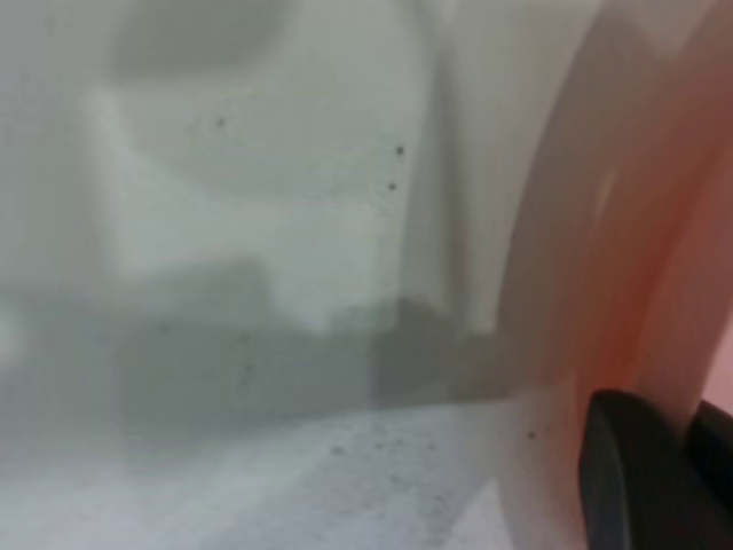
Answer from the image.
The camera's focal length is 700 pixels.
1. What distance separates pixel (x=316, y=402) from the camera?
The distance from the camera to pixel (x=316, y=402) comes out to 4.5 in.
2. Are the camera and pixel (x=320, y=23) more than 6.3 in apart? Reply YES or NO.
NO
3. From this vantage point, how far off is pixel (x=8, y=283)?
From the viewpoint of this photo, pixel (x=8, y=283) is 3.4 in away.
